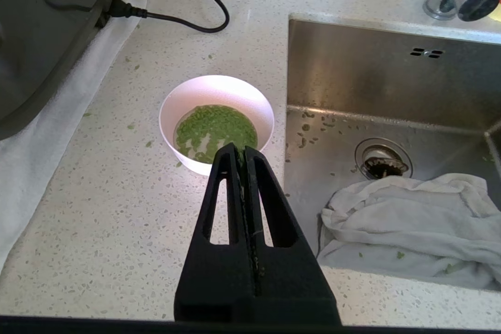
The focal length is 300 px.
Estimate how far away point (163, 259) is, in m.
0.290
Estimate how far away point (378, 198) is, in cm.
54.4
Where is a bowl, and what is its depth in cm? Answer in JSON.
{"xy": [209, 89], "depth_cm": 33.5}
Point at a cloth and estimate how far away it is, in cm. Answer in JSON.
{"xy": [411, 228], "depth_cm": 52.8}
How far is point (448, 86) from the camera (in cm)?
55.9
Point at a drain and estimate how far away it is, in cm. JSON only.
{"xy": [382, 160], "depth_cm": 60.2}
